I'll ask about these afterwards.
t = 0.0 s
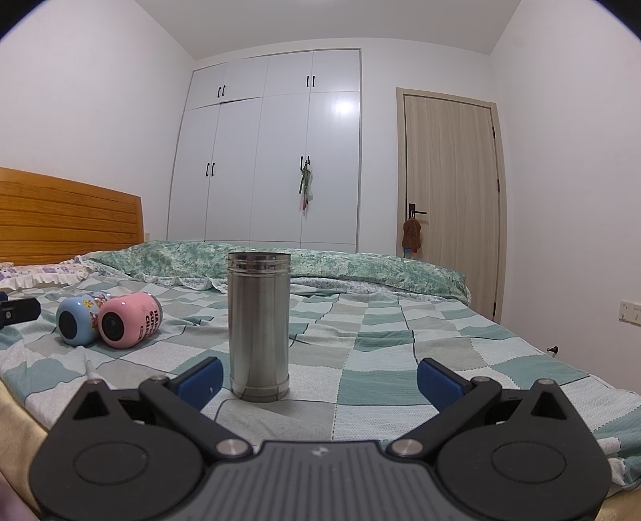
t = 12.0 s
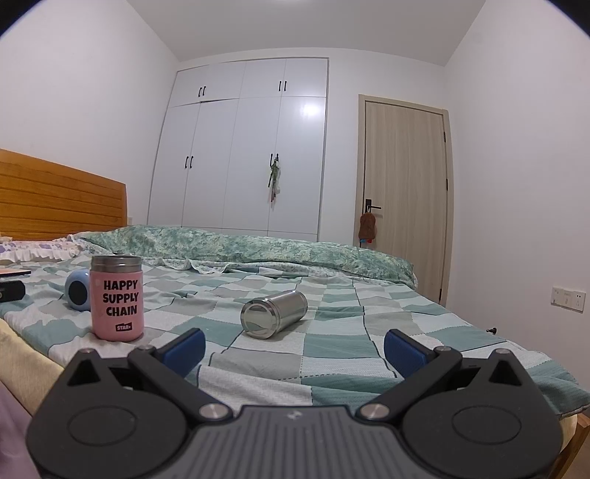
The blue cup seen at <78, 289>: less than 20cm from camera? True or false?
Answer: False.
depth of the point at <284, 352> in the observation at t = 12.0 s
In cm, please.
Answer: 35cm.
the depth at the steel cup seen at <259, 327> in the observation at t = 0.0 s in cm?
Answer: 28cm.
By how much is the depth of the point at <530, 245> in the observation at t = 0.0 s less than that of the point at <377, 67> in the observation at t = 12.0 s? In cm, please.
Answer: 42cm.
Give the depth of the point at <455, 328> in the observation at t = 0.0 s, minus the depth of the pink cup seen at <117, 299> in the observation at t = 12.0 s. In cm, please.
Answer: 26cm.
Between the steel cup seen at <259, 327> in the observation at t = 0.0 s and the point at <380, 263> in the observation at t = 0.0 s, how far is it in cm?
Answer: 91cm.
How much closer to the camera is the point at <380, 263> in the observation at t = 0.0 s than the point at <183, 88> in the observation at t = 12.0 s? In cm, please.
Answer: 127cm.
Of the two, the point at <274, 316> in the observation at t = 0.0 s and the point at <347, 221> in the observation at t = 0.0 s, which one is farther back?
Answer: The point at <347, 221> in the observation at t = 0.0 s.
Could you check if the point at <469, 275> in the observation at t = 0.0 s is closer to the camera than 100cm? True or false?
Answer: False.
